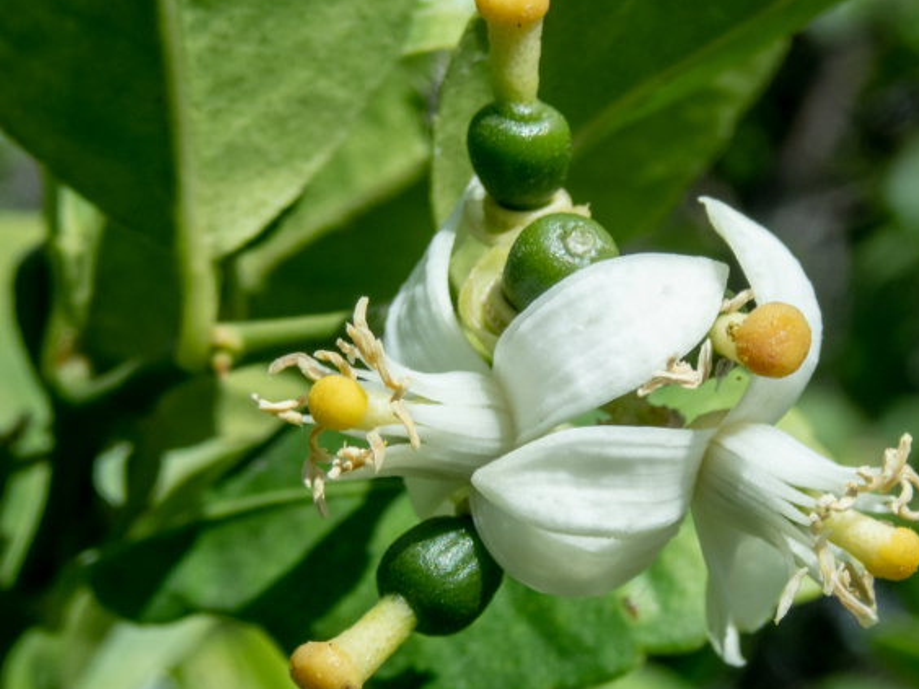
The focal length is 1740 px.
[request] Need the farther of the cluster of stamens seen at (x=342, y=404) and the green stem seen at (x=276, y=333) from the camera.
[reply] green stem
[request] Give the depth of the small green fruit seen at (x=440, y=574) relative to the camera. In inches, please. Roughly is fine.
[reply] 4
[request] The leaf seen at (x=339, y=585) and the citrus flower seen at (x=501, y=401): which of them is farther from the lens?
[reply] leaf
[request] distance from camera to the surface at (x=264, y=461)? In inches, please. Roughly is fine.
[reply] 6
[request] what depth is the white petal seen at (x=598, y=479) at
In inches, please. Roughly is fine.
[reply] 4
